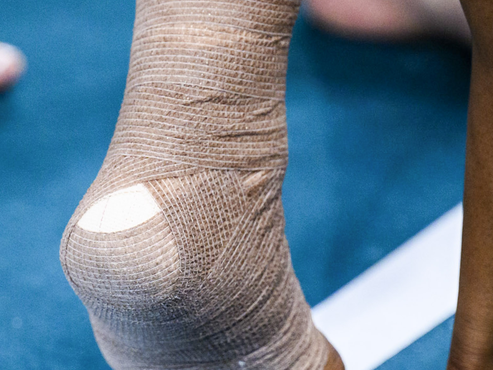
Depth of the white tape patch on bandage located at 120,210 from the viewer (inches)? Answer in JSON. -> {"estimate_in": 44}
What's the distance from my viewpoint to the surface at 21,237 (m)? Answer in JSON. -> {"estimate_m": 1.54}
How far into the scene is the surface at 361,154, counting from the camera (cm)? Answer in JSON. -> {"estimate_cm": 165}
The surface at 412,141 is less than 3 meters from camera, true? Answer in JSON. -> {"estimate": true}
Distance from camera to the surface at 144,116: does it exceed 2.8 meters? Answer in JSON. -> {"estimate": false}
